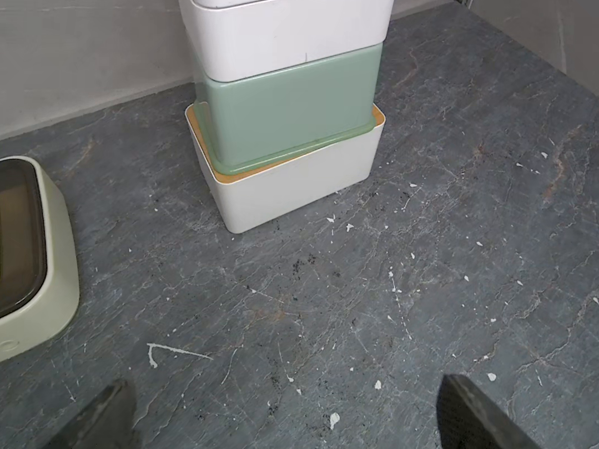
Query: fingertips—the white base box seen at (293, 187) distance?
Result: Around 13.6 inches
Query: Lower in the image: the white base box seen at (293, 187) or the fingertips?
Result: The fingertips
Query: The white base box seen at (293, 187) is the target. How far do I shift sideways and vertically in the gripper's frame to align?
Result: Right: 0.2 inches, down: 4.0 inches
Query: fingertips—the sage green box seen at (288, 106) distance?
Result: Around 11.5 inches
